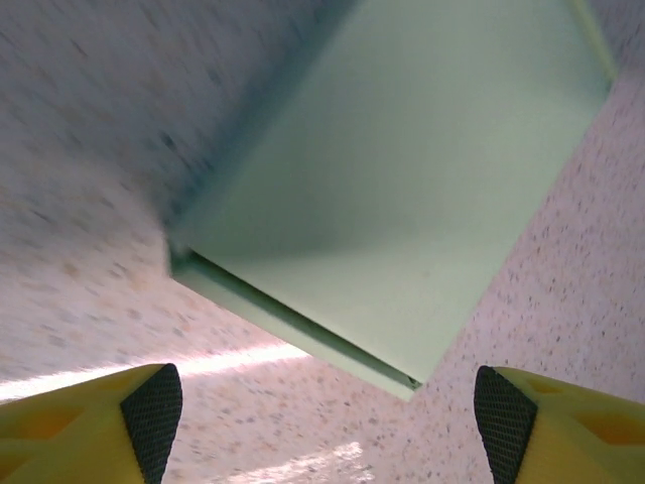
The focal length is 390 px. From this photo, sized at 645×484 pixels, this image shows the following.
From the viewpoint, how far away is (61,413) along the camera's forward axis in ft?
0.229

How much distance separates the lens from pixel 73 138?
0.384 ft

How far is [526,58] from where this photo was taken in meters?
0.133

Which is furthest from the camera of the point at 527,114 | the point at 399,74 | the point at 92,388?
the point at 527,114

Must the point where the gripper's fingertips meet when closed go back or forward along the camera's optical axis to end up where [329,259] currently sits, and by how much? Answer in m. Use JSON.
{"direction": "forward", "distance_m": 0.026}

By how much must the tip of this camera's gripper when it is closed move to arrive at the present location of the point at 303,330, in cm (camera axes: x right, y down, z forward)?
(-0.7, -0.7, 2.7)

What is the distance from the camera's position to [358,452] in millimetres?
198

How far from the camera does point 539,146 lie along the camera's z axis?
14.5 cm

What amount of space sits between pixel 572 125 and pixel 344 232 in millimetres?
104

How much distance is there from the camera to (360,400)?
19.0cm

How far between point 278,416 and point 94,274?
97 mm

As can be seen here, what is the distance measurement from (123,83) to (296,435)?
0.516 feet

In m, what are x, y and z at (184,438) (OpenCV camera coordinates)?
(-0.055, 0.078, 0.155)

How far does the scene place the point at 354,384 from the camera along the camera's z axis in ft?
0.611

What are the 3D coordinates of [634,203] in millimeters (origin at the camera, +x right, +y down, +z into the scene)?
(204, -25, 254)

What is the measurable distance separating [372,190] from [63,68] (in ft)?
0.317

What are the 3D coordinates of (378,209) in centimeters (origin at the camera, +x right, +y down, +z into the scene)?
(1.7, -1.0, 12.2)

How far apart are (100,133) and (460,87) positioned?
0.372 ft

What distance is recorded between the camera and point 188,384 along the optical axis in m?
0.151

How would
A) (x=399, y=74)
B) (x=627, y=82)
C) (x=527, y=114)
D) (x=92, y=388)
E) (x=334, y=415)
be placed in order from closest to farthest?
(x=92, y=388) → (x=399, y=74) → (x=527, y=114) → (x=334, y=415) → (x=627, y=82)

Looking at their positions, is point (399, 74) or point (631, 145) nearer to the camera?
point (399, 74)

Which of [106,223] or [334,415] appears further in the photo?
[334,415]

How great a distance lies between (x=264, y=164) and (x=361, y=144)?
0.030m

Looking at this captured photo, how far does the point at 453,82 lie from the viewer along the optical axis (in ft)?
0.403

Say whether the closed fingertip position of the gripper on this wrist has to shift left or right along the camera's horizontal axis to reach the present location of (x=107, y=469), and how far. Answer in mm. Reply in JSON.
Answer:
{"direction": "left", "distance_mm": 37}

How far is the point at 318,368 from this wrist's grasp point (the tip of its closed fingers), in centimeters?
8.6

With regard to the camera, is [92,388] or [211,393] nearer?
[92,388]
